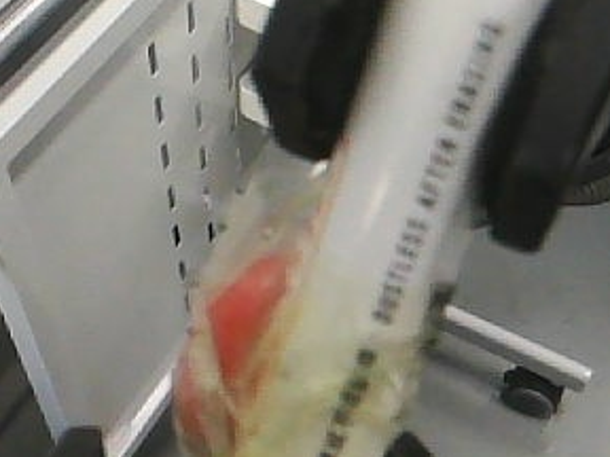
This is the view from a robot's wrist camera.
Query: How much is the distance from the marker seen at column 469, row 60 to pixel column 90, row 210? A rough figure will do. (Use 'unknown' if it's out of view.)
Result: 51 cm
